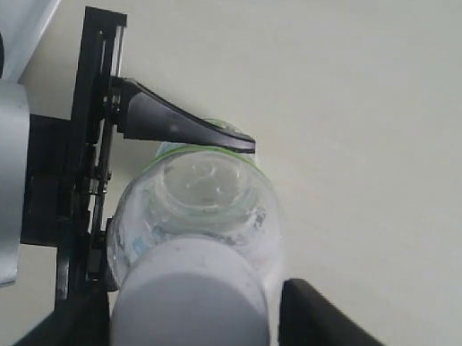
> Suppose the left side of the image were blacked out. Would the part of the white tray @ (22, 14) be hidden?
yes
> Would a gripper nudging the white tray @ (22, 14) straight to the image's closest side edge push it left or right?
left
